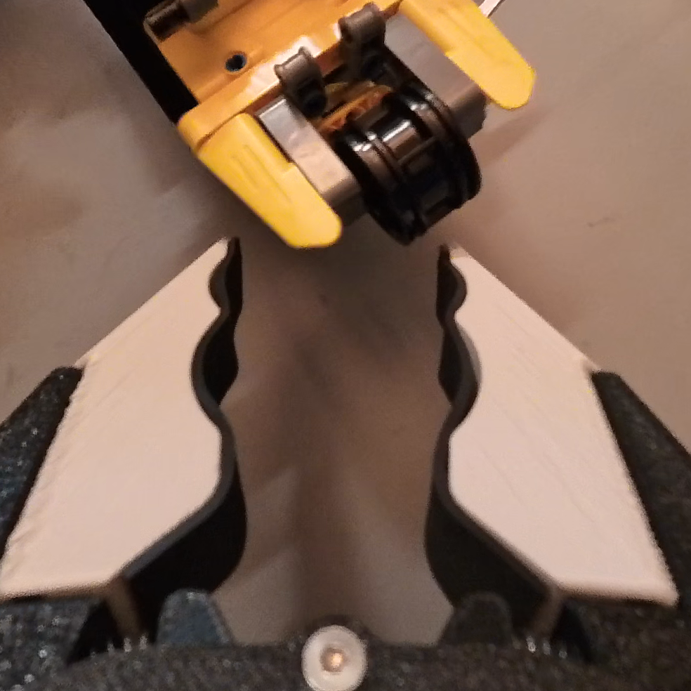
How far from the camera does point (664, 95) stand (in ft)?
0.59

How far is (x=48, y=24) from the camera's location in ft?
0.78

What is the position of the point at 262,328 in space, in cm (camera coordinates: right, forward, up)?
(-2.8, 18.9, 0.7)

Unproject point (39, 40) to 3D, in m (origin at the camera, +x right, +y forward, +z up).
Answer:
(-0.134, 0.236, 0.134)

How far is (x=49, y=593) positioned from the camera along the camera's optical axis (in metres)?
0.06

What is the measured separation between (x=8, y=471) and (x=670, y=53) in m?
0.22

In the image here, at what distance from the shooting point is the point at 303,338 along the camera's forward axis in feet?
0.61

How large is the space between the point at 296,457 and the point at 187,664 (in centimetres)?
12.3

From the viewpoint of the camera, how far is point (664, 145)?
17.6 centimetres

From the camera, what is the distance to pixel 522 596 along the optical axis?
6.9 cm

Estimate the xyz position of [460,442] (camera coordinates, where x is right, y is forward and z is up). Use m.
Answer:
(0.016, 0.081, -0.013)

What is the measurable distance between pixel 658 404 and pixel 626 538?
10.7cm

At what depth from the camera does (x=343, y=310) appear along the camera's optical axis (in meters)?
0.18

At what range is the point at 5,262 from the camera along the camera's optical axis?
8.41 inches

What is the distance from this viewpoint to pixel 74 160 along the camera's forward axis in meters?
0.22
